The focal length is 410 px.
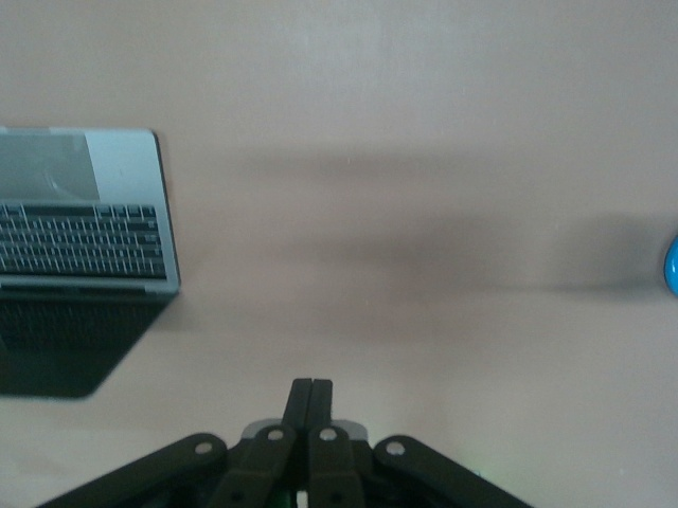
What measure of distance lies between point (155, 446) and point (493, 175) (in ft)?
2.188

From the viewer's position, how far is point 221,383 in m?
0.617

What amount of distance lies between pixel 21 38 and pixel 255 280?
0.377m

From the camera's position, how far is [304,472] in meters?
0.127

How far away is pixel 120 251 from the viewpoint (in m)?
0.536

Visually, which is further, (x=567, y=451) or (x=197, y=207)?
(x=567, y=451)

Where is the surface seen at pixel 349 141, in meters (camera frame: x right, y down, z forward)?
(0.009, -0.133, 0.475)

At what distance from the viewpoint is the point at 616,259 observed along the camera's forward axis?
20.21 inches

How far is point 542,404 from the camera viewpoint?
603 mm

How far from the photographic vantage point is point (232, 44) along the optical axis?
0.443 m

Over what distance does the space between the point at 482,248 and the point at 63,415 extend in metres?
0.700

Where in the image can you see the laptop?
(83, 222)

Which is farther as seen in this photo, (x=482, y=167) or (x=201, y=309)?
(x=201, y=309)

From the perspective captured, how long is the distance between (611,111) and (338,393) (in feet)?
1.650

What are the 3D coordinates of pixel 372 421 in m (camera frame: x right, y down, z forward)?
(0.047, 0.257, 0.631)

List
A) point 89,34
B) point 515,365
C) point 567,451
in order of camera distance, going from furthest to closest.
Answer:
point 567,451, point 515,365, point 89,34

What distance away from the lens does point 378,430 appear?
0.637m

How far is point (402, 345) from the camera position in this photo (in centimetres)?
57.6
